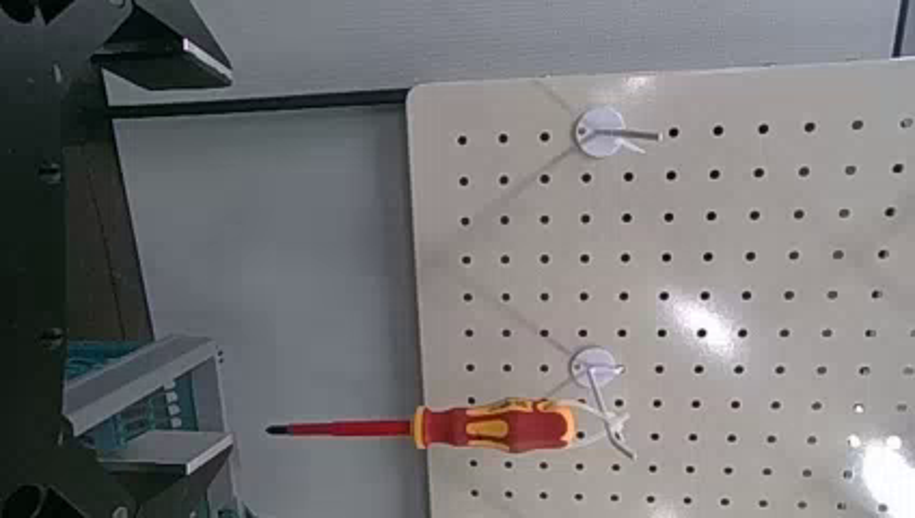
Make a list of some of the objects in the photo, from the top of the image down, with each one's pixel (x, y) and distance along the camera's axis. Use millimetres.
1. white pegboard: [741, 240], 326 mm
2. red yellow screwdriver: [512, 424], 281 mm

